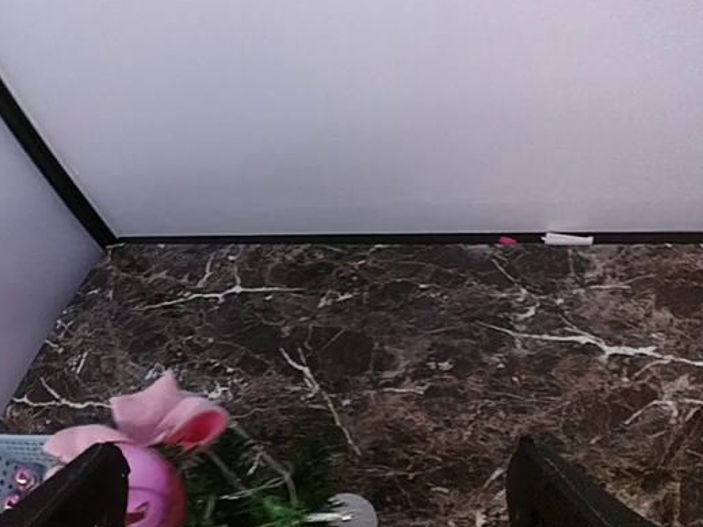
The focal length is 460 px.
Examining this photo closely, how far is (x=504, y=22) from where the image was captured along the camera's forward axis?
386 millimetres

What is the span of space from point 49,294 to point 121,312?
0.209 meters

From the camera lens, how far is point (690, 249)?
1.500ft

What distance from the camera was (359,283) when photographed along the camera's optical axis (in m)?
0.574

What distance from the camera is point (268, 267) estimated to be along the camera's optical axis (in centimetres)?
63.9

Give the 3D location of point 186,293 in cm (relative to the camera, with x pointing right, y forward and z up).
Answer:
(-24.1, 65.0, -4.5)

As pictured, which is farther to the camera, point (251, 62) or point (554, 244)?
point (554, 244)

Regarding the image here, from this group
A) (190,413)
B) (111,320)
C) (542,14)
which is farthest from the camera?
(111,320)

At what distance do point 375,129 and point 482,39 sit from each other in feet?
0.544

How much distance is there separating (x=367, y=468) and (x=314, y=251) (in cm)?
31.5

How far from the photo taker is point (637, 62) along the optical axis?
1.218 ft

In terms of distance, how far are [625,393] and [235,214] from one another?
1.916 ft

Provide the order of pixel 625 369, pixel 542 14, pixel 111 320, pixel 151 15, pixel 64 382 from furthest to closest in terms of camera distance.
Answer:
pixel 111 320 > pixel 64 382 > pixel 151 15 > pixel 625 369 > pixel 542 14

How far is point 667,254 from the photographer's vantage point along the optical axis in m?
0.466

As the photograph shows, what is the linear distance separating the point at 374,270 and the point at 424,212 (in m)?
0.102

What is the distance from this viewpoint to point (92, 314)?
0.681m

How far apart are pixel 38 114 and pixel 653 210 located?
36.84 inches

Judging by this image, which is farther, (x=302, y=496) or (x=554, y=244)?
(x=554, y=244)

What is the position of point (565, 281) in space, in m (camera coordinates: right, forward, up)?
(0.243, 0.489, -0.022)

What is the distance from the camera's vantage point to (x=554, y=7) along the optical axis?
14.13 inches

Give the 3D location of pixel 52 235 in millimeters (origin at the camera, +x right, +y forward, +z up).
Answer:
(-555, 737, 48)

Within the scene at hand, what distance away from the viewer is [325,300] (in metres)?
0.572

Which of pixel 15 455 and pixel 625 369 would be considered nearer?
pixel 625 369
